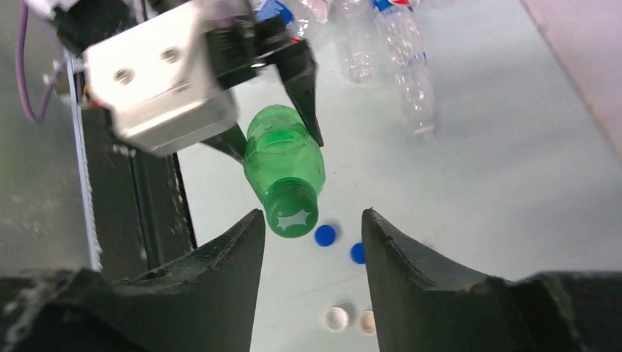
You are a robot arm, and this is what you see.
- the blue cap near column 325, row 232 depth (from camera): 45.2 cm
- the white bottle cap near column 335, row 317 left/right from fingers: Right 3.0 cm
- depth to the green cap near column 290, row 201: 17.8 cm
- the white bottle cap near column 335, row 317 offset from the fingertips along pointing direction: 4.2 cm
- forward gap from the gripper tips along the gripper's axis to the green bottle: 6.0 cm
